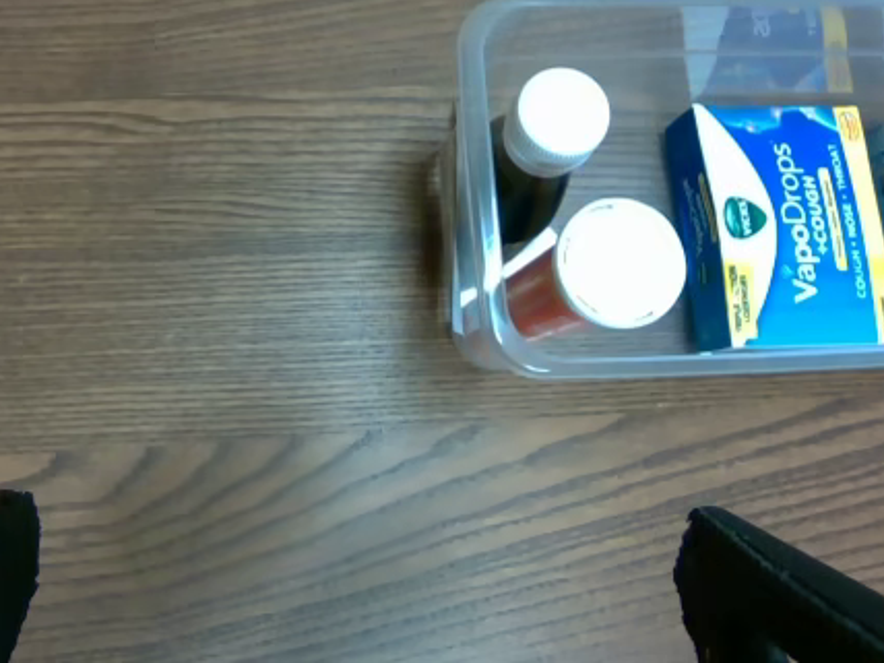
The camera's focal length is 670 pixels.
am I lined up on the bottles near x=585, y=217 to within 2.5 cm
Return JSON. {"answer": false}
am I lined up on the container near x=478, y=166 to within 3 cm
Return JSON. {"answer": false}
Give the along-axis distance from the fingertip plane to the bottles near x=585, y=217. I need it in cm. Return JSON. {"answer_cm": 9.5}
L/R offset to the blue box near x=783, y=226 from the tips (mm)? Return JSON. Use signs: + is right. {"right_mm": 187}
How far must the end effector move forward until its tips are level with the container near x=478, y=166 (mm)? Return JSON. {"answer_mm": 142}
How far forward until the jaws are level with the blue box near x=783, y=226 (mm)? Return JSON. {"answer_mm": 204}
